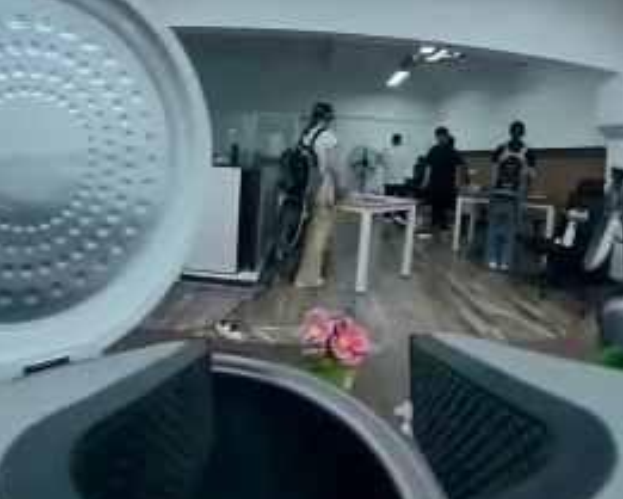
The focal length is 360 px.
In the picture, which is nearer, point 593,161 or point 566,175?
point 593,161

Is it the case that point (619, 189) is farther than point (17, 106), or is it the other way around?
point (619, 189)

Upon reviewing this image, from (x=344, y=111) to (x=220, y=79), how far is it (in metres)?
1.953

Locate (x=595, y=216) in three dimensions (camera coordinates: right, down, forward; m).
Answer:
(2.500, -0.176, 2.712)

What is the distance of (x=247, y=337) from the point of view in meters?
2.135

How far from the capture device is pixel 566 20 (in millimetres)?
2328

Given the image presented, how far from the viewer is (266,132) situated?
5.089 meters

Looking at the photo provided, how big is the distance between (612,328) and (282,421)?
7.52 inches

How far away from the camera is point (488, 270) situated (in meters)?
3.565

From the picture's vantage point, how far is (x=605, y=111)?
2722 mm

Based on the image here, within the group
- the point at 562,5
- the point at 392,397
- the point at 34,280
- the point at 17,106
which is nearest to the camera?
the point at 17,106

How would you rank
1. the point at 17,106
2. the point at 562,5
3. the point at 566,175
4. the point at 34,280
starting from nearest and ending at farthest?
the point at 17,106 < the point at 34,280 < the point at 562,5 < the point at 566,175

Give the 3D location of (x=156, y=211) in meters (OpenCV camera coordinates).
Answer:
(-0.116, -0.025, 0.258)

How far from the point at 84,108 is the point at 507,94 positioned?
221.60 inches

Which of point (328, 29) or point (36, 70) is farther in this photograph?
point (328, 29)

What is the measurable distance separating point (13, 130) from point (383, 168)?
5279 mm

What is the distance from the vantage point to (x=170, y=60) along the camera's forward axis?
229mm

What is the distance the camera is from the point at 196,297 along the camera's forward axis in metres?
2.615

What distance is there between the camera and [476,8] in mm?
2343

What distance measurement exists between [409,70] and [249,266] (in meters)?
3.800

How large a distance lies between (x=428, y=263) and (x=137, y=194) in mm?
3804

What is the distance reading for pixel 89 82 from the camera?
7.73 inches

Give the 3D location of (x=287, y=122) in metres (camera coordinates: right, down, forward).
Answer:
(-0.355, -1.843, 5.035)
